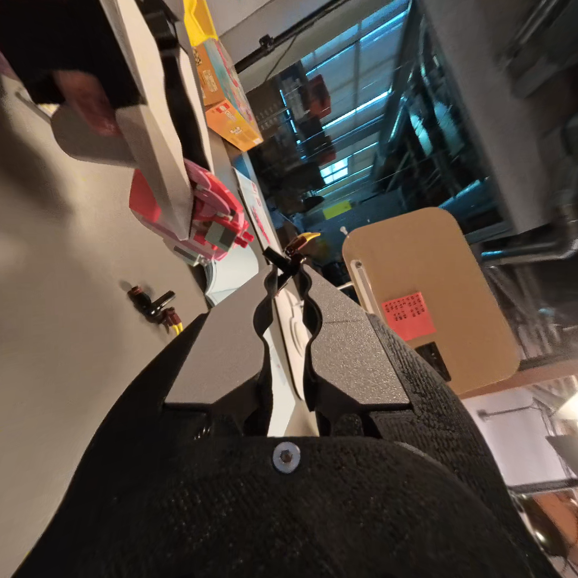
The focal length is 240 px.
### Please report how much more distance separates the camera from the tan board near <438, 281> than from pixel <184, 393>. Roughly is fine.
39 cm

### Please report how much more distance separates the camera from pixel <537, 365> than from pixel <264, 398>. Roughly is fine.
227 cm

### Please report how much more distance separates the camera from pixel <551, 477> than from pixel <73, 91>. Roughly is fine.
378 cm

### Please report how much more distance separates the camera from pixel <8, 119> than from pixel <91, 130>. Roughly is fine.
2 cm

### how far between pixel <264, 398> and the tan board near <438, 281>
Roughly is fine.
48 cm

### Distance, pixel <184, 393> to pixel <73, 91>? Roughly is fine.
13 cm

